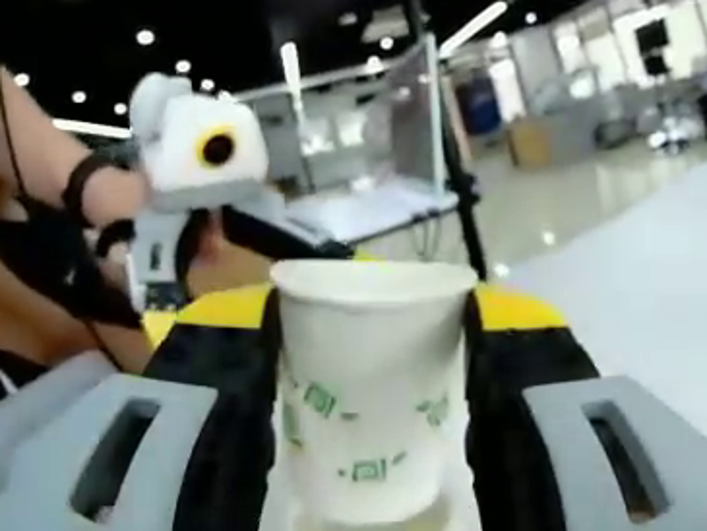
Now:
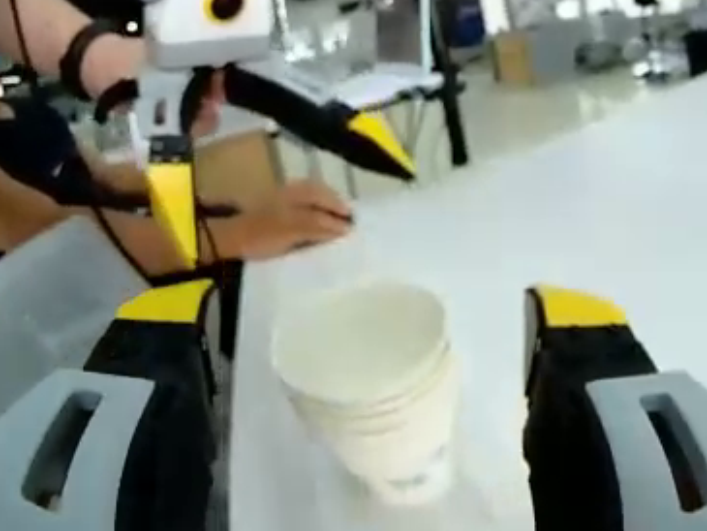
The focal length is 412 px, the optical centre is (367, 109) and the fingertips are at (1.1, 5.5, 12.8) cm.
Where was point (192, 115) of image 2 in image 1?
[190, 253]
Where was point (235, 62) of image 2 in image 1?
[230, 204]
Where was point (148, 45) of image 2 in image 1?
[144, 185]
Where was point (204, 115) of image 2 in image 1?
[203, 249]
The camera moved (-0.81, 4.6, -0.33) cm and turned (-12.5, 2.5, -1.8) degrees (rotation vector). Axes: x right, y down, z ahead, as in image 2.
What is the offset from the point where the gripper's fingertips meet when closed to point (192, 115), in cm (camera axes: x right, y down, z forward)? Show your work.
Same point in image 1: (190, 253)
Lens distortion: too large to triangulate
Estimated depth: about 23.6 cm
Right of the camera: about -10.7 cm
Down from the camera: about 0.4 cm
From the fingertips = (right, down, depth) - fingertips = (-10.7, 0.4, 23.6) - (1.1, 5.5, 12.8) = (-11.8, -5.1, 10.8) cm
Between the fingers? no
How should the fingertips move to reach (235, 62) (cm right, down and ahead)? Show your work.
Same point in image 1: (230, 204)
Lens distortion: too large to triangulate
Estimated depth: about 25.3 cm
Right of the camera: about -8.5 cm
Down from the camera: about -3.0 cm
From the fingertips = (right, down, depth) - fingertips = (-8.5, -3.0, 25.3) - (1.1, 5.5, 12.8) = (-9.6, -8.5, 12.5) cm
Between the fingers? no
